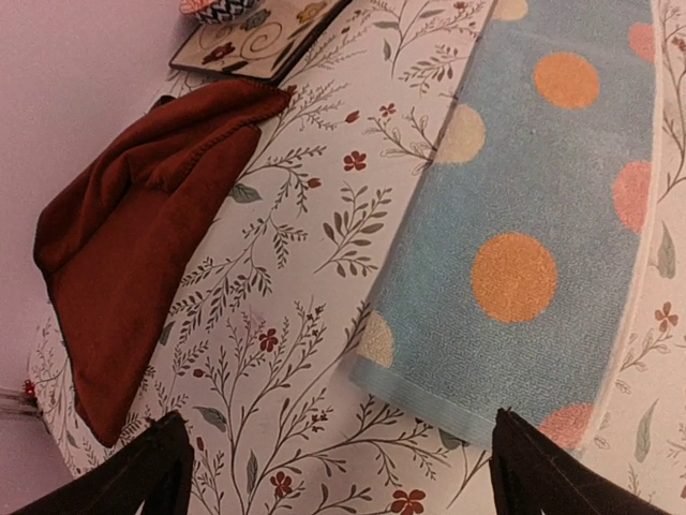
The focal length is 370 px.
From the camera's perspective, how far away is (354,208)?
0.23 m

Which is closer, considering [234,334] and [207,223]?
[234,334]

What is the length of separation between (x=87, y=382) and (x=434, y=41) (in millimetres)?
407

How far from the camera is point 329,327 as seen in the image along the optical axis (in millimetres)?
207

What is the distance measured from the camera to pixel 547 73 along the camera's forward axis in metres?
0.19

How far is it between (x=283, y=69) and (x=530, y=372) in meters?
0.28

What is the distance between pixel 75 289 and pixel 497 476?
0.42 meters

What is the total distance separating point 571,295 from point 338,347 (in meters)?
0.13

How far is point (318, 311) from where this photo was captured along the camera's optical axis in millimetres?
213

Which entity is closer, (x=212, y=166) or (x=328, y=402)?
(x=328, y=402)

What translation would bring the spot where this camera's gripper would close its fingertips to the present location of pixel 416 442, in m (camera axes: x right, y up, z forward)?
(0.039, -0.045, 0.073)

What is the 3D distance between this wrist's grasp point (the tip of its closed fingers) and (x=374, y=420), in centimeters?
9.5

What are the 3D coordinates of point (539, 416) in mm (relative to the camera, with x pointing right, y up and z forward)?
(96, -79, 146)

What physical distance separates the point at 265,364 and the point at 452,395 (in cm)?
11.3

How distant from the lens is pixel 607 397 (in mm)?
135

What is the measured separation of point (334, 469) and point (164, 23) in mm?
490

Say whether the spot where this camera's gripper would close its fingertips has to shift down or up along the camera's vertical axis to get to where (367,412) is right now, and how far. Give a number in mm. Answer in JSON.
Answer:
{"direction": "down", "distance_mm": 34}

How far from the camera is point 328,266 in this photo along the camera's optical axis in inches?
8.65

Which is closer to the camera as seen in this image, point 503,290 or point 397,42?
point 503,290

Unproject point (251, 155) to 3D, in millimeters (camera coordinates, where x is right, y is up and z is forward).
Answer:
(-70, 76, 276)

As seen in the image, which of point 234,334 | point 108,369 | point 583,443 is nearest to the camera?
point 583,443

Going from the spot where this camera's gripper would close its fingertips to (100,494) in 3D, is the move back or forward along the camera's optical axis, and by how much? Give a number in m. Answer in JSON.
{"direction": "back", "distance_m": 0.042}

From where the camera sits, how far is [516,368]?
159mm

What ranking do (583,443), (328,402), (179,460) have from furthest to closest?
1. (328,402)
2. (583,443)
3. (179,460)

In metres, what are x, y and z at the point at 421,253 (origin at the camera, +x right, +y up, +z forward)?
(0.043, -0.001, 0.189)

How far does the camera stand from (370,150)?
0.768 ft

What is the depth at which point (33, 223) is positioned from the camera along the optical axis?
0.33 m
